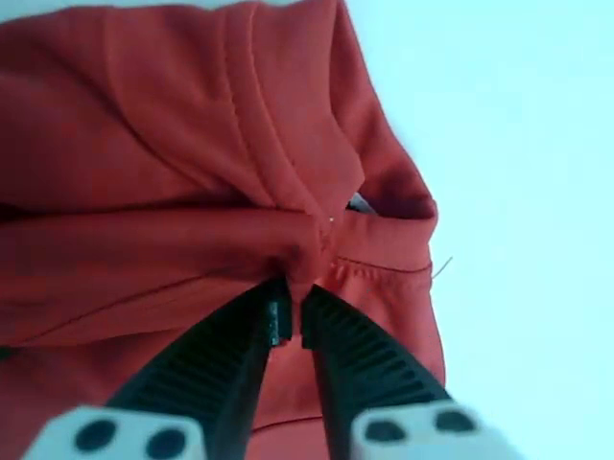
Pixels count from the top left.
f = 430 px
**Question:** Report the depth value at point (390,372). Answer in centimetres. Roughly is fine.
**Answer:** About 9 cm.

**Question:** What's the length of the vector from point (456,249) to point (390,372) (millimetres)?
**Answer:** About 60 mm.

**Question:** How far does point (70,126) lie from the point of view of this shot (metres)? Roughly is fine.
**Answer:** About 0.11 m.

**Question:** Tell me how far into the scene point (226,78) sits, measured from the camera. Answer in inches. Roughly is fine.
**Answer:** About 4 in.

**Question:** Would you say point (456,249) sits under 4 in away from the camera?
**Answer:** No.

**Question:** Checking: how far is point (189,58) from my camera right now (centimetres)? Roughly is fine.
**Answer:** About 11 cm.

